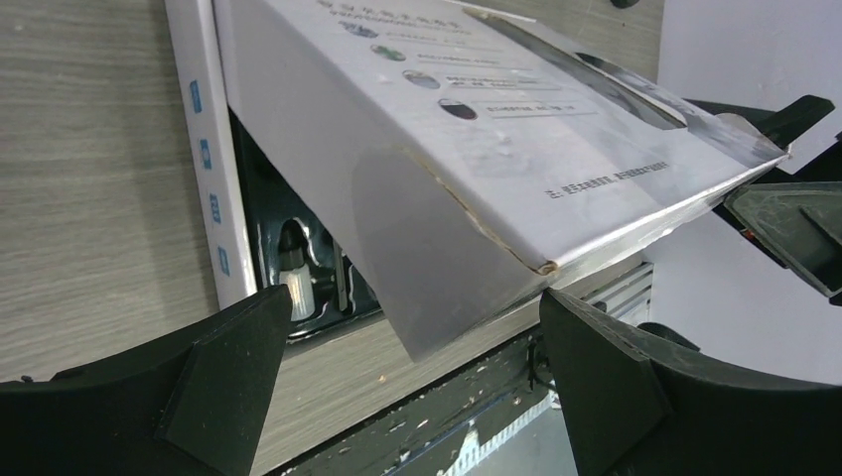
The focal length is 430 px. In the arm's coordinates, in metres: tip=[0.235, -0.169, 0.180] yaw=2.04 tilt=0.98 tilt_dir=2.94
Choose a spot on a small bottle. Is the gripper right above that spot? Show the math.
Small bottle: at (290, 272)
Going straight down, the gripper lands at: (269, 248)
Gap right in the image ≈ 0.012 m
Gap up in the image ≈ -0.015 m
Image right, in the arm's axes = (cos(yaw), sin(yaw)) = (cos(2.04), sin(2.04)) = (-0.452, 0.892)
Image up, in the arm's axes = (-sin(yaw), cos(yaw)) = (-0.892, -0.452)
Move = gap right × image right + gap up × image up = 0.012 × (-0.452, 0.892) + (-0.015) × (-0.892, -0.452) = (0.008, 0.017) m
New position = tip + move = (0.235, -0.169) + (0.008, 0.017) = (0.243, -0.152) m
Distance to move = √(0.008² + 0.017²) = 0.019 m
Lined up (within 0.02 m)? 0.019 < 0.02, so yes
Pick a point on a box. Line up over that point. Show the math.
Box: at (492, 163)
Going straight down, the gripper lands at: (269, 248)
Gap right in the image ≈ 0.002 m
Gap up in the image ≈ 0.044 m
Image right, in the arm's axes = (cos(yaw), sin(yaw)) = (cos(2.04), sin(2.04)) = (-0.452, 0.892)
Image up, in the arm's axes = (-sin(yaw), cos(yaw)) = (-0.892, -0.452)
Move = gap right × image right + gap up × image up = 0.002 × (-0.452, 0.892) + 0.044 × (-0.892, -0.452) = (-0.040, -0.018) m
New position = tip + move = (0.235, -0.169) + (-0.040, -0.018) = (0.195, -0.187) m
Distance to move = √((-0.040)² + (-0.018)²) = 0.044 m
Lined up before moving (within 0.02 m)? 0.044 ≥ 0.02, so no
